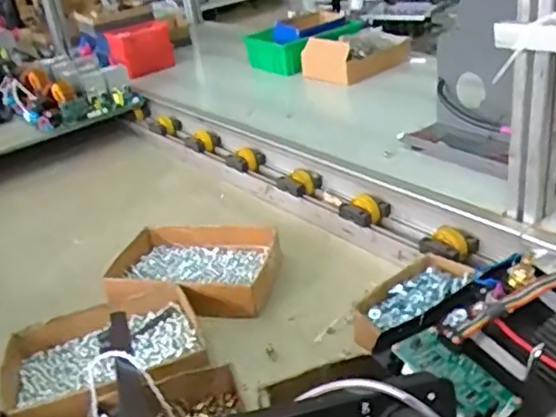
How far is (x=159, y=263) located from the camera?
0.879m

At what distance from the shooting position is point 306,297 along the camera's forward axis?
79.2 centimetres

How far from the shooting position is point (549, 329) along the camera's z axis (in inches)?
22.14

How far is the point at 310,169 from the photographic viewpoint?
979mm

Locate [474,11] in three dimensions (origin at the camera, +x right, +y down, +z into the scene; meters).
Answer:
(0.272, -0.273, 0.870)

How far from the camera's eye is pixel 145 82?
152.3 centimetres

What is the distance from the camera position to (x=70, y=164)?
1.309 m

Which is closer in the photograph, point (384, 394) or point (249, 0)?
point (384, 394)

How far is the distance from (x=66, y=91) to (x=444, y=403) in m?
1.127

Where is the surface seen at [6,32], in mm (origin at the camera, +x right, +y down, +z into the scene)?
(-784, -509, 1800)

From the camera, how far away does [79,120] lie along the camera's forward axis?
127.8cm

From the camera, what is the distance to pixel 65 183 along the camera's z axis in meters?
1.302

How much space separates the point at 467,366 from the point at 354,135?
3.196 feet

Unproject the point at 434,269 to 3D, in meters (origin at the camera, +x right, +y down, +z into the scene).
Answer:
(0.186, 0.072, 0.745)

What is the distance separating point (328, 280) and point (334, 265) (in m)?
0.032

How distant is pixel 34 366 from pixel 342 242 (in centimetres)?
43.1

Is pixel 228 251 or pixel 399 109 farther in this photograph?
pixel 399 109

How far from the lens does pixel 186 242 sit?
3.005ft

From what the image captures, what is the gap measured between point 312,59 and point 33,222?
26.22 inches

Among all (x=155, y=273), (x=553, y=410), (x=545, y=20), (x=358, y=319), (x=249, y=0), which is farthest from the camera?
(x=249, y=0)

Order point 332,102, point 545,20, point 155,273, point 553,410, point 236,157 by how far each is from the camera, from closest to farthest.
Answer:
point 553,410
point 545,20
point 155,273
point 236,157
point 332,102

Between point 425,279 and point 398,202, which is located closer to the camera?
point 425,279

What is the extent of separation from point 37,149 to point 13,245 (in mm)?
198
